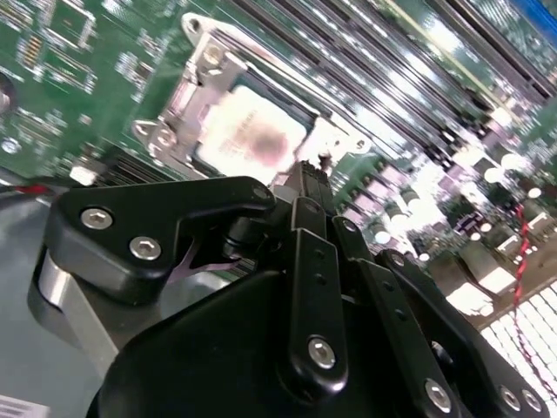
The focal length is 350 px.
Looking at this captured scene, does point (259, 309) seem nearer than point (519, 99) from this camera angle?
Yes

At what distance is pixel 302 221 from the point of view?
0.364ft

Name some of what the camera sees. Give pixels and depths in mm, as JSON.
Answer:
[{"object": "silvery cpu cover", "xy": [178, 104], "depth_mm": 158}]

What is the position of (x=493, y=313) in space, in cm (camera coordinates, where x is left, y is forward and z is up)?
(-12.1, 19.1, -5.9)

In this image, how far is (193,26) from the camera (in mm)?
146

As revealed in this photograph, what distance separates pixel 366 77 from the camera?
0.15m

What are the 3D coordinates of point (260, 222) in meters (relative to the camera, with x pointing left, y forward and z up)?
(0.005, 0.109, -0.005)

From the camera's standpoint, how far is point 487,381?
0.08 meters

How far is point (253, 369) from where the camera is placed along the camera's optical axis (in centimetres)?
6.3

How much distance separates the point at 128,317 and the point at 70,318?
0.048 ft

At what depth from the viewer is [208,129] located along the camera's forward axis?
162 mm

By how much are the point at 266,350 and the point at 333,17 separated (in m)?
0.13

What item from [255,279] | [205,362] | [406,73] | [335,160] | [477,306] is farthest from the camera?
[477,306]

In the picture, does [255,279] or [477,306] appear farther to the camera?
[477,306]

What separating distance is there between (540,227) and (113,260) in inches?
8.18

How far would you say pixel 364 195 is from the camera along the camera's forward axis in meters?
0.18

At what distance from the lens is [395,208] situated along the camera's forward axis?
0.626 feet

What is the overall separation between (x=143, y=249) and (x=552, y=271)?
200mm
